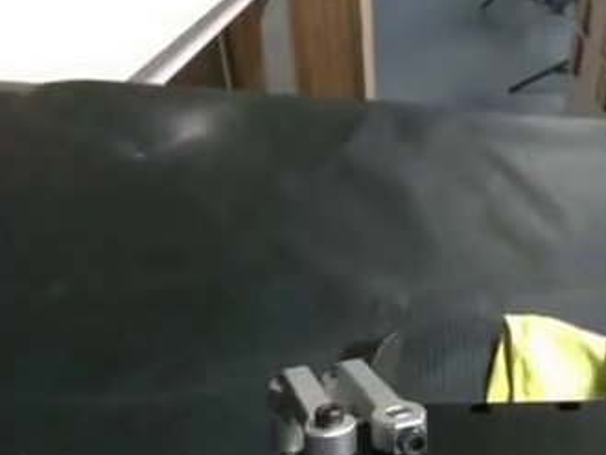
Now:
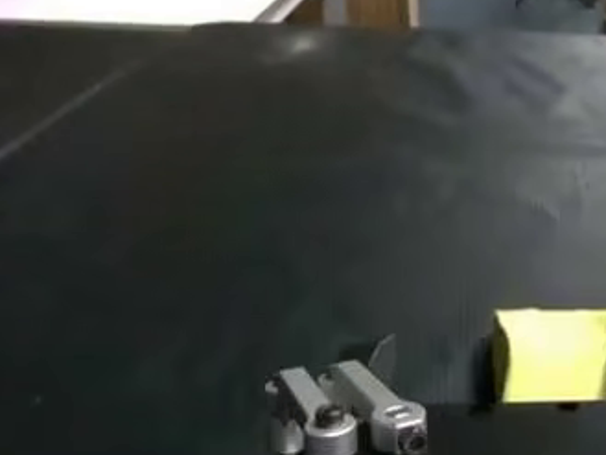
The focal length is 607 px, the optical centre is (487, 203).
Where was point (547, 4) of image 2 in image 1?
[515, 9]
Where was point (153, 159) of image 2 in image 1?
out of view
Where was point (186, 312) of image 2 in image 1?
out of view
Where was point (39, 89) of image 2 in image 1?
out of view
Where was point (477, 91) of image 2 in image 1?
[443, 226]
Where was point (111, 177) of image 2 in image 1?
out of view
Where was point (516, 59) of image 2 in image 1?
[498, 163]
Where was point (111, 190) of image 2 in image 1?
out of view
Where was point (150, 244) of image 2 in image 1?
out of view
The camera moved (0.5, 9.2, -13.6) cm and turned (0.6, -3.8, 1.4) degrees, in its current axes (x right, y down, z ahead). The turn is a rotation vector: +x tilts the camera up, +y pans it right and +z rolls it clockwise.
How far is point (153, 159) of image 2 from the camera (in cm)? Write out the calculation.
In image 1: out of view, so can't triangulate
Estimated depth ≈ 33.9 cm
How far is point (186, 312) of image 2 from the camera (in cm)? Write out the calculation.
In image 1: out of view, so can't triangulate
Estimated depth ≈ 24.2 cm
